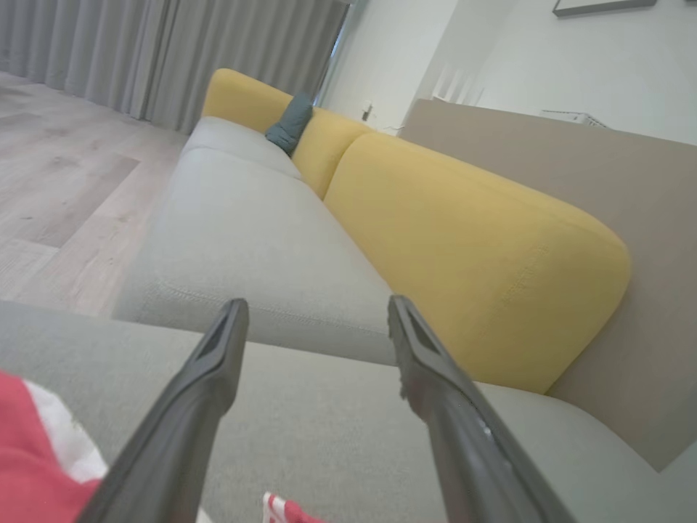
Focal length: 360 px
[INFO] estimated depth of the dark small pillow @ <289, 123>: 229.2 cm
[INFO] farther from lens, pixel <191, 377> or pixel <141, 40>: pixel <141, 40>
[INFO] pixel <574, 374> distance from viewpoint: 82.2 cm
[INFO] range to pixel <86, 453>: 20.7 cm
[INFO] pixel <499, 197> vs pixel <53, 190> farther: pixel <53, 190>
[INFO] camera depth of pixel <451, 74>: 179.5 cm
